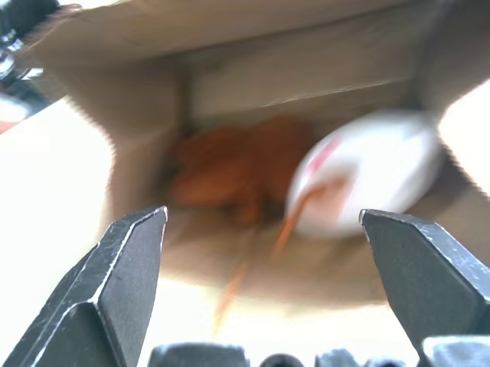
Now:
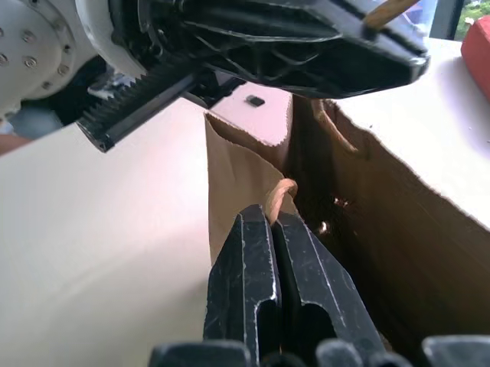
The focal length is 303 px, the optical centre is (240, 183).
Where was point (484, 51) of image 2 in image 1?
out of view
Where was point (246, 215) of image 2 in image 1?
on the gripper
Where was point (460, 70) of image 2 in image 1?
out of view
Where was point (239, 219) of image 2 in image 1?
on the gripper
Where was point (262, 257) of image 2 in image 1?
on the gripper
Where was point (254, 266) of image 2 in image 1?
on the gripper
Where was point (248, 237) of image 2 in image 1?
on the gripper
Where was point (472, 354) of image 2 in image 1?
on the gripper
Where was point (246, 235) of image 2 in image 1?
on the gripper
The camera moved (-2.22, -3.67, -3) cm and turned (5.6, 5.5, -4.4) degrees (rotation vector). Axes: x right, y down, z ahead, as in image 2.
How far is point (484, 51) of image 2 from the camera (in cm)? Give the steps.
In image 1: out of view, so can't triangulate
Estimated depth ≈ 34.9 cm
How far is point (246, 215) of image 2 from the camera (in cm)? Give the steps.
In image 1: it moves with the camera, so can't triangulate
Estimated depth ≈ 8.1 cm
